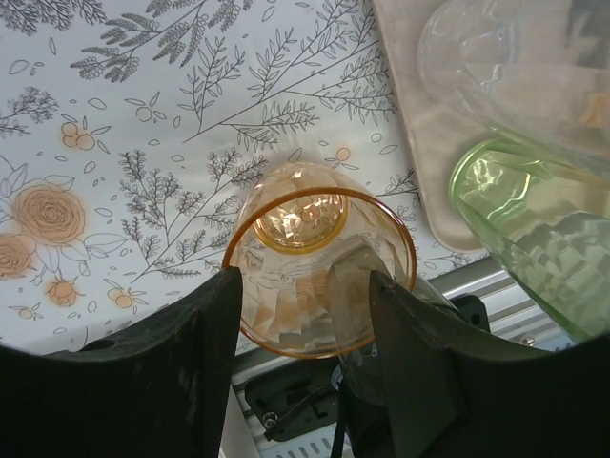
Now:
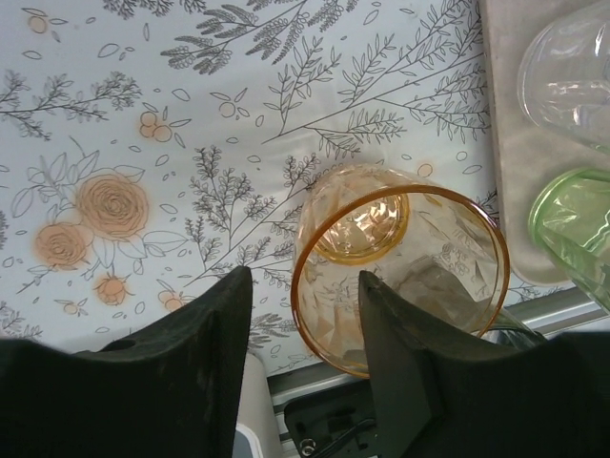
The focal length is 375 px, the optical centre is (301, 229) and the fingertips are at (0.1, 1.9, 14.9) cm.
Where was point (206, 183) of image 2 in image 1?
[135, 185]
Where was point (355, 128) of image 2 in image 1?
[269, 120]
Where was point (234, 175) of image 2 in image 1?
[161, 175]
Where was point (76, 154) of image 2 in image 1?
[5, 168]
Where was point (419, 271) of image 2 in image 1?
[352, 254]
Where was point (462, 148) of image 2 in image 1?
[376, 130]
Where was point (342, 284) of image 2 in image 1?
[286, 272]
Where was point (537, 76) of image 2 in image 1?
[433, 57]
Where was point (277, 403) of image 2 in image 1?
[238, 382]
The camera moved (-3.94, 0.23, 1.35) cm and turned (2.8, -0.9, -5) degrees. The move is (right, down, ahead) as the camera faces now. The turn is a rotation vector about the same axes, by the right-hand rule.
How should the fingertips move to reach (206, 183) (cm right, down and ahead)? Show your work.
Match in image 1: (135, 185)
Lens distortion: small
Corrected for the turn = (135, 185) rotated by (-2.8, 0.9, 5) degrees = (146, 190)
Shift in x = 146 - 206 = -60 px
Pixels from centre = 146 - 301 = -155 px
Depth = (focal length · move right - pixels from centre · move ahead) / shift = (375 · (-3.94) - (-155) · 1.35) / (-60) = (-1477.5 - (-209.25)) / (-60) = -1268.25 / (-60) = 21.1 cm
Right of the camera = (x - centre x) · depth / focal length = (206 - 301) · 21.1 / 375 = -5.3 cm
Down from the camera = (y - centre y) · depth / focal length = (183 - 229) · 21.1 / 375 = -2.6 cm
From the fingertips = (right, down, depth) - fingertips = (-5.3, -2.6, 21.1) - (0.1, 1.9, 14.9) = (-5.4, -4.5, 6.2) cm
Between the fingers? no
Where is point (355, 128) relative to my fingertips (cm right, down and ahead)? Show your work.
Match in image 1: (269, 120)
Lens distortion: small
Corrected for the turn = (269, 120) rotated by (-2.8, 0.9, 5) degrees = (284, 138)
Shift in x = 284 - 355 = -71 px
Pixels from centre = 284 - 301 = -17 px
Depth = (focal length · move right - pixels from centre · move ahead) / shift = (375 · (-3.94) - (-17) · 1.35) / (-71) = (-1477.5 - (-22.95)) / (-71) = -1454.55 / (-71) = 20.5 cm
Right of the camera = (x - centre x) · depth / focal length = (355 - 301) · 20.5 / 375 = 3.0 cm
Down from the camera = (y - centre y) · depth / focal length = (128 - 229) · 20.5 / 375 = -5.5 cm
From the fingertips = (right, down, depth) - fingertips = (3.0, -5.5, 20.5) - (0.1, 1.9, 14.9) = (2.9, -7.4, 5.6) cm
Between the fingers? no
